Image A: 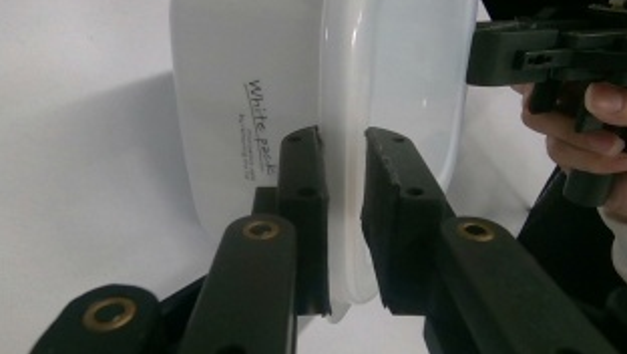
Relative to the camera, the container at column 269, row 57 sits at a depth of 12 centimetres.
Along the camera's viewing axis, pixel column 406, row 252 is 8 centimetres out.
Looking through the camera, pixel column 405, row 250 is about 8 centimetres away.
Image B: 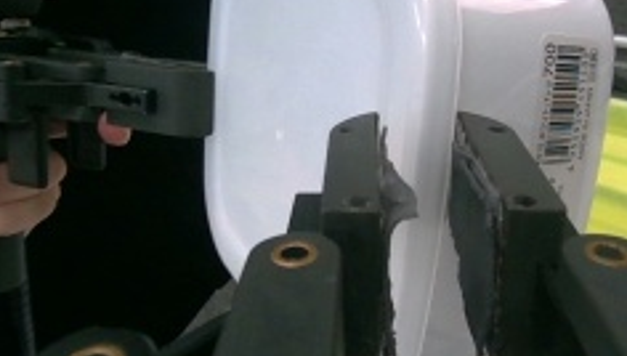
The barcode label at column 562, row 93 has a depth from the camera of 15 centimetres.
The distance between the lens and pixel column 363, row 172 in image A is 12 centimetres.
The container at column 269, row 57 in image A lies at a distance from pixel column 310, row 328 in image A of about 12 centimetres.
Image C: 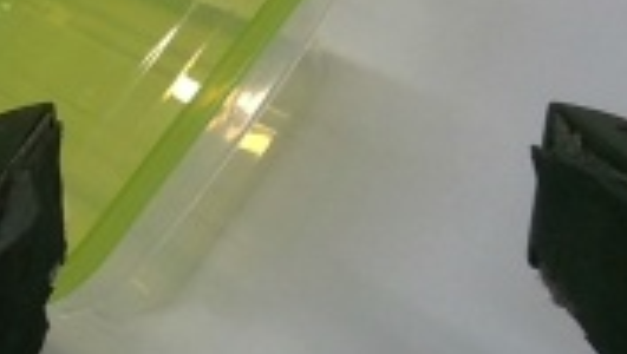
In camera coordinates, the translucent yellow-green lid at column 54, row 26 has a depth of 20 centimetres.
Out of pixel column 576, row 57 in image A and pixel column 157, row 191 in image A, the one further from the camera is pixel column 576, row 57 in image A.
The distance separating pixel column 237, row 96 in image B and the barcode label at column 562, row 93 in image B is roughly 10 centimetres.
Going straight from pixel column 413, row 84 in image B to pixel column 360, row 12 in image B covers 3 centimetres.
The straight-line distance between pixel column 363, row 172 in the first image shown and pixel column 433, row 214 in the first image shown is 4 centimetres.
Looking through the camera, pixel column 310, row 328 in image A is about 19 centimetres away.
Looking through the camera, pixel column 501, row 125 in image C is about 19 centimetres away.
